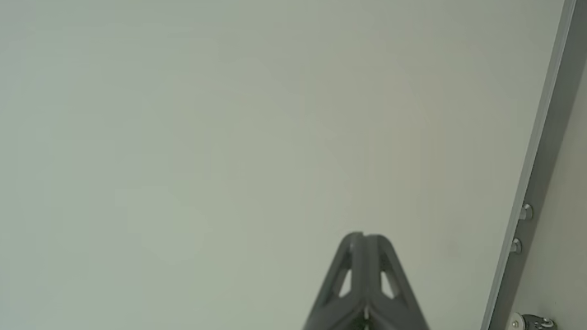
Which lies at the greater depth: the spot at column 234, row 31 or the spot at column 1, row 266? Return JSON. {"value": "spot at column 1, row 266"}
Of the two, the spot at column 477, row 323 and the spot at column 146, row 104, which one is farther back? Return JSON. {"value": "spot at column 477, row 323"}
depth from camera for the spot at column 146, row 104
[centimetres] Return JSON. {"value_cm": 74.8}
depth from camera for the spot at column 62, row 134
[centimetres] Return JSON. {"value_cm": 76.0}
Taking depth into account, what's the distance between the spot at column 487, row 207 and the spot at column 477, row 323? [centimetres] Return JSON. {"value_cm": 35.5}
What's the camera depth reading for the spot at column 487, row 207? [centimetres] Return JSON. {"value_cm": 81.6}
